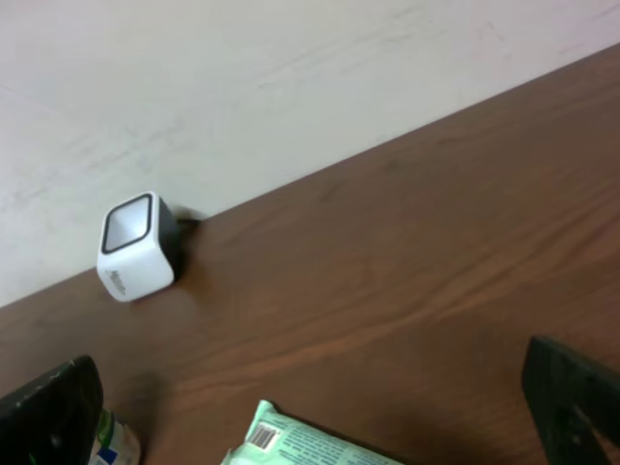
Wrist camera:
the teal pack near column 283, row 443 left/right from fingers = Left: 1.1 cm.
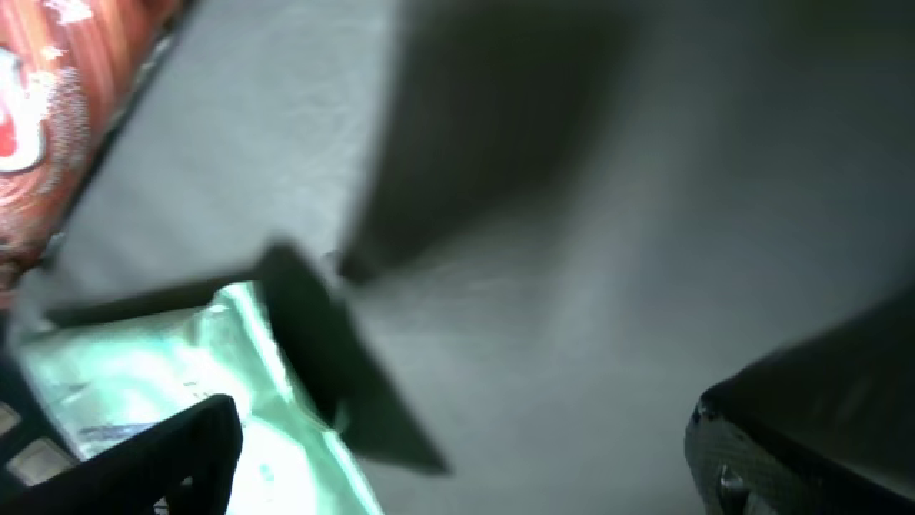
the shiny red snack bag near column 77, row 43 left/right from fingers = Left: 5.8 cm.
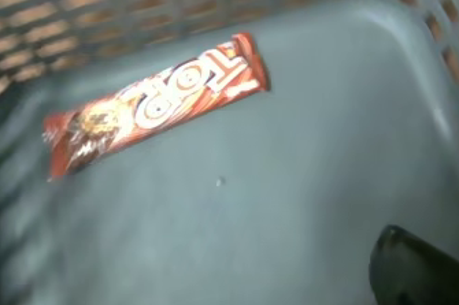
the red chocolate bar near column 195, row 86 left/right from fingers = Right: 1.5 cm.
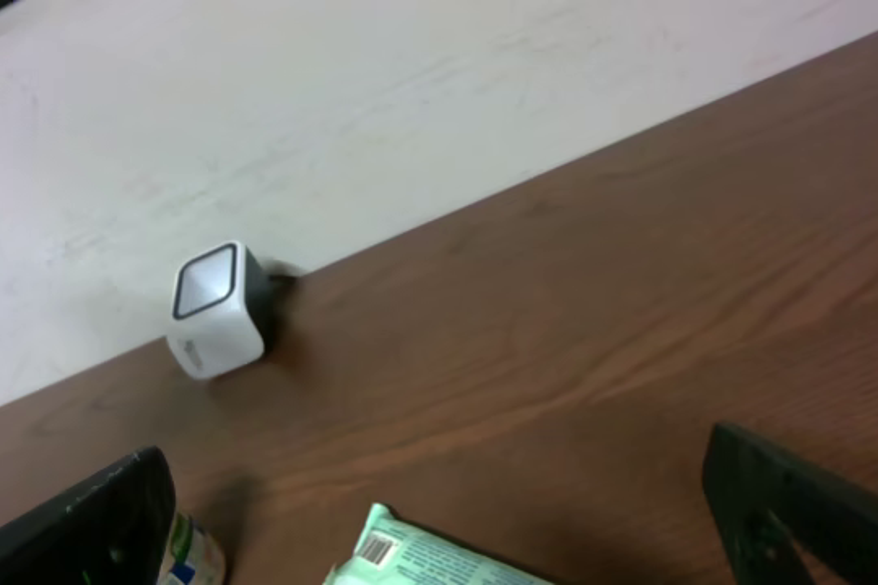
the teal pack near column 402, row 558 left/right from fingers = Left: 1.1 cm.
